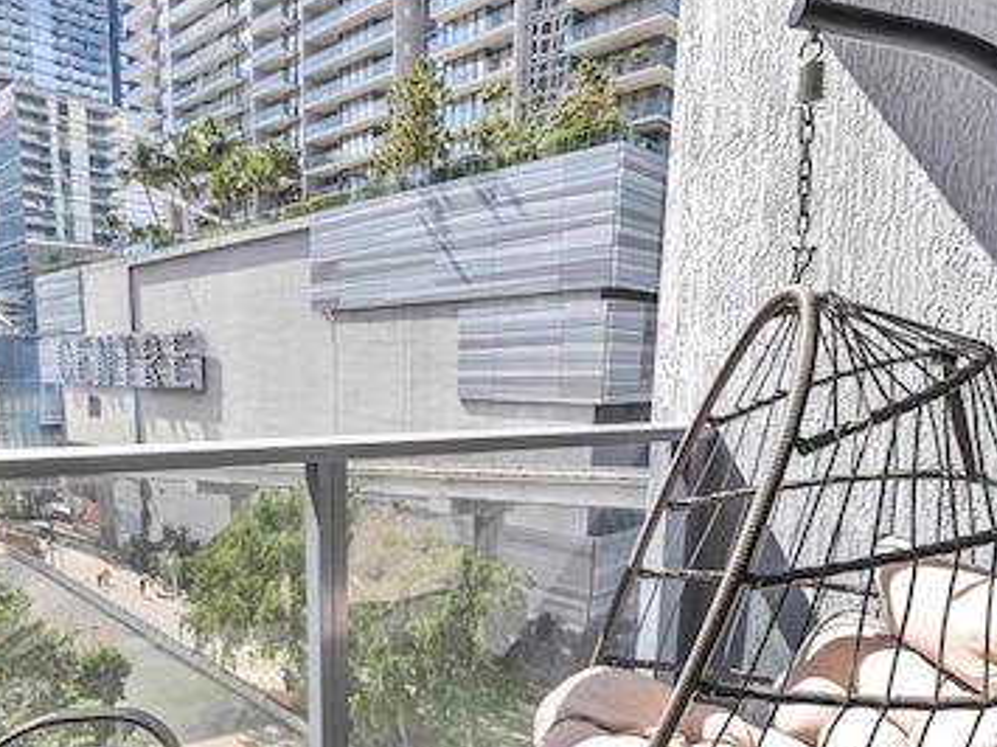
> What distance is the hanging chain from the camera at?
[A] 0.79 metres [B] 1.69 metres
B
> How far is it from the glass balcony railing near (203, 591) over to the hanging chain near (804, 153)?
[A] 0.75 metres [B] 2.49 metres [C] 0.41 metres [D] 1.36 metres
D
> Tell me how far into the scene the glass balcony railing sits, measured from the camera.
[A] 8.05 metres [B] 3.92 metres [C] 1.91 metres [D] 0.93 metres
C
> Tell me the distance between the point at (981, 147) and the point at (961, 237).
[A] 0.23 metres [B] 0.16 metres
B
